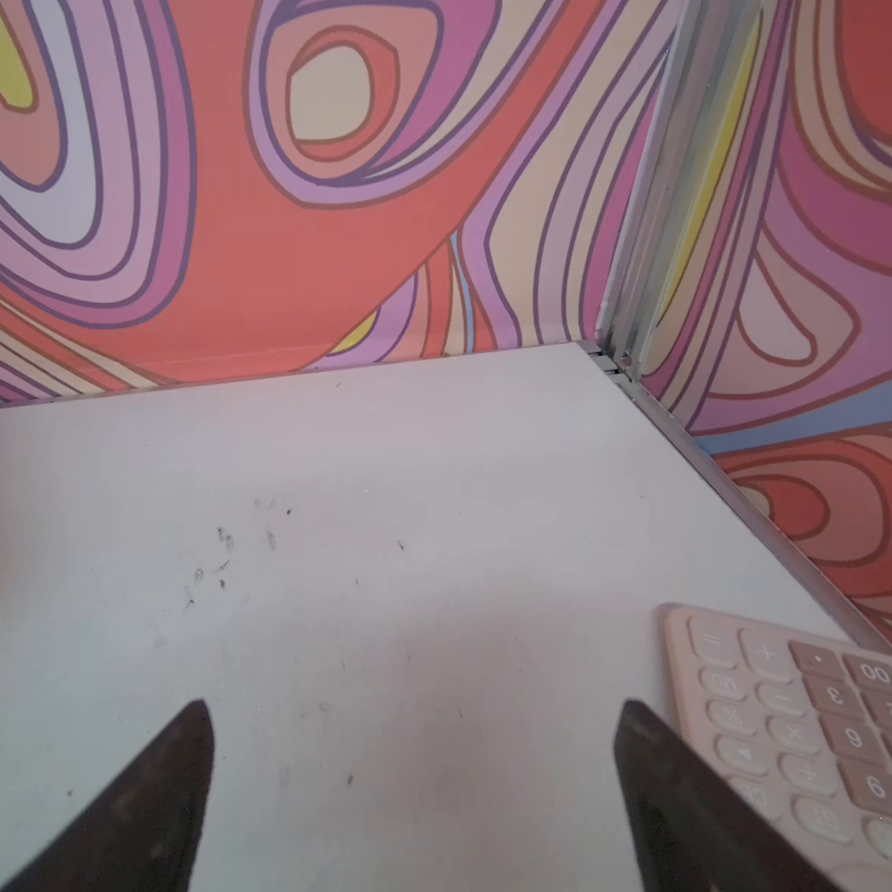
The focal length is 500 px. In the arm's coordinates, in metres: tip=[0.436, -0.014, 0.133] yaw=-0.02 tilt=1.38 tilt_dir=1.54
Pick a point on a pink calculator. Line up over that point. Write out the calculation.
Pink calculator: pixel (865, 734)
Going straight down, the gripper lands: below the picture
Gap right in the picture ≈ 0.178 m
Gap up in the picture ≈ 0.047 m
Picture right, in the arm's axes = (cos(yaw), sin(yaw)) = (cos(-0.02), sin(-0.02)) = (1.000, -0.020)
Picture up, in the arm's axes = (-sin(yaw), cos(yaw)) = (0.020, 1.000)
Move = gap right × picture right + gap up × picture up = 0.178 × (1.000, -0.020) + 0.047 × (0.020, 1.000) = (0.179, 0.043) m
Goal = tip + move = (0.436, -0.014) + (0.179, 0.043) = (0.615, 0.029) m
Distance to move = √(0.179² + 0.043²) = 0.184 m
Already lined up (within 0.02 m)? 0.184 ≥ 0.02, so no
